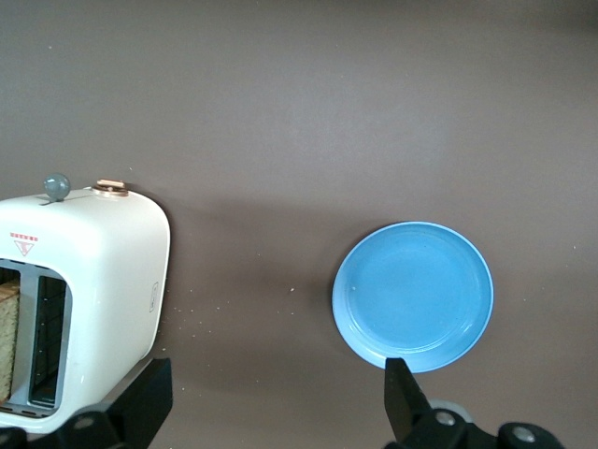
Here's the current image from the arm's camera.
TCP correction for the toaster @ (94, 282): Left by 17.2 centimetres; up by 0.2 centimetres.
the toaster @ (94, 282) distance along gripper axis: 15.2 centimetres.
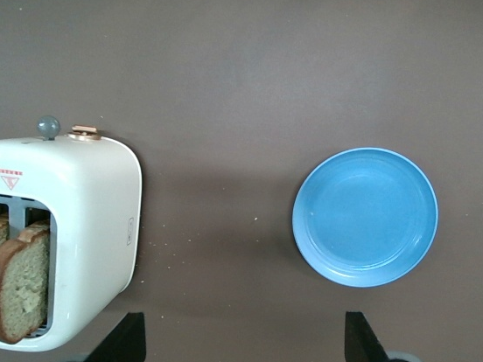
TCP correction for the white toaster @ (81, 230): Left by 17.7 centimetres; up by 0.6 centimetres.
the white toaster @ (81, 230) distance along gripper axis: 17.5 centimetres.
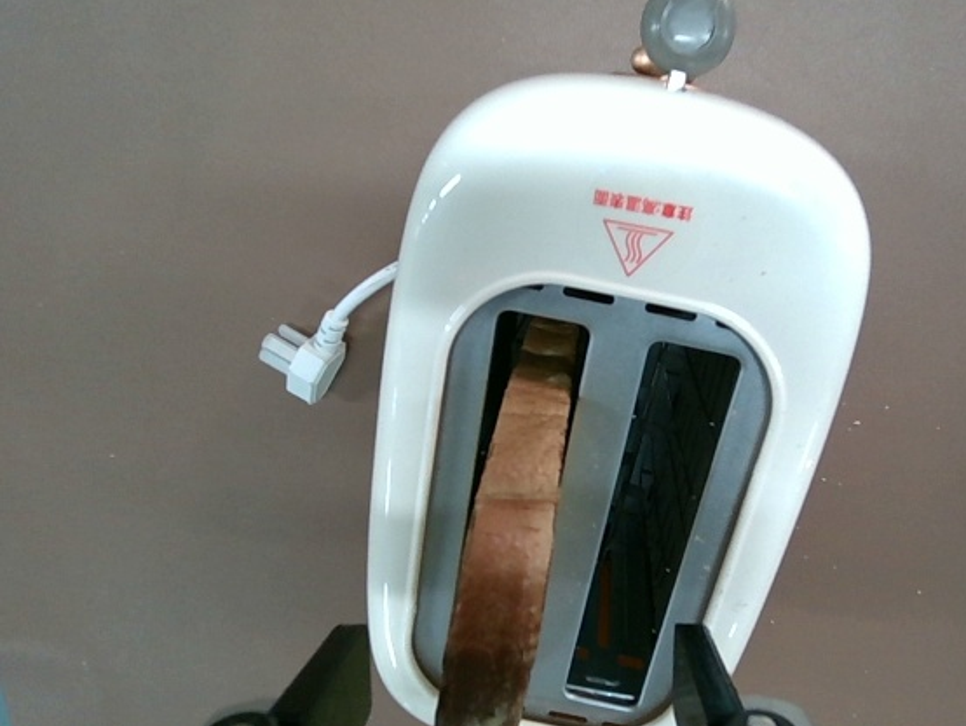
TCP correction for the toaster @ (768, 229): Right by 6.0 centimetres; up by 10.2 centimetres.
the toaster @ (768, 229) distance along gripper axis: 0.7 centimetres.
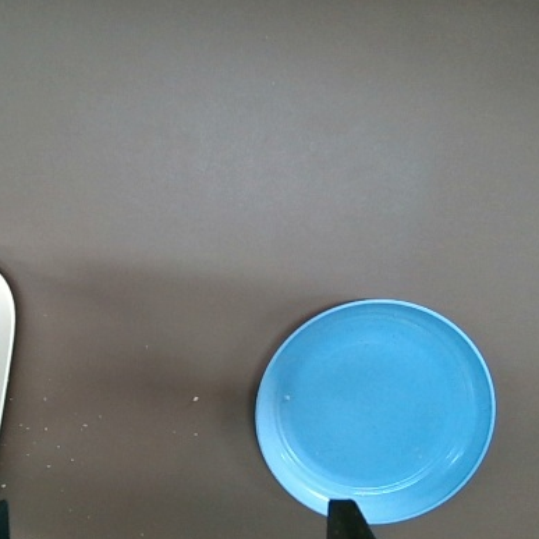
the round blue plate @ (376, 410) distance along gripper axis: 30.3 centimetres.
